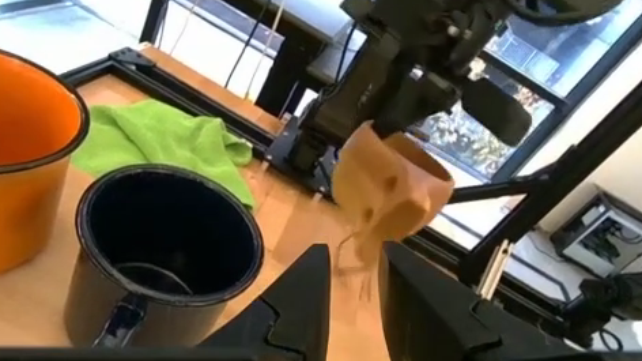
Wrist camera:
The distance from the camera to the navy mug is 317 mm.
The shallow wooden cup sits 279 mm from the gripper's fingertips.
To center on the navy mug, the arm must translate left.
